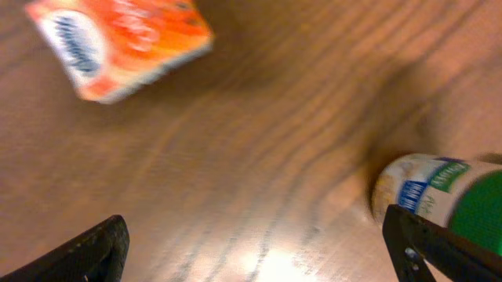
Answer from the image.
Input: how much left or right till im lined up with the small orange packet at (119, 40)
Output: 2.6 inches to the left, more or less.
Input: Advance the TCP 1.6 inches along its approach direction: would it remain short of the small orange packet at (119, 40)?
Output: yep
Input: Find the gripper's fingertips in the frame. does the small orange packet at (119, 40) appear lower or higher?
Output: In the frame, the small orange packet at (119, 40) appears higher than the gripper's fingertips.
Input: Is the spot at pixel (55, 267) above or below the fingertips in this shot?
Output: The spot at pixel (55, 267) appears below the fingertips in the shot.
